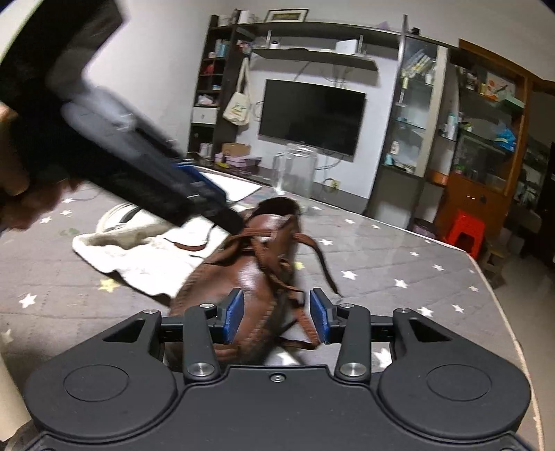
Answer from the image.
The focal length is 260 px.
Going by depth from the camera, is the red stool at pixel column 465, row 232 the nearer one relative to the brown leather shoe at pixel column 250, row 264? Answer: No.
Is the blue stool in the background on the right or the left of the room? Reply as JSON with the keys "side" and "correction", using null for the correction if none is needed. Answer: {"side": "right", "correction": "The stool is red, not blue."}
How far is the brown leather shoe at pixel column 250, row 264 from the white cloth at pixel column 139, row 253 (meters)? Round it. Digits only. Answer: 0.2
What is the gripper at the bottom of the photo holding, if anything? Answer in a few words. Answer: Nothing, its jaws are open
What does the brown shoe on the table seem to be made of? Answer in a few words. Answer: Leather, by the look of it
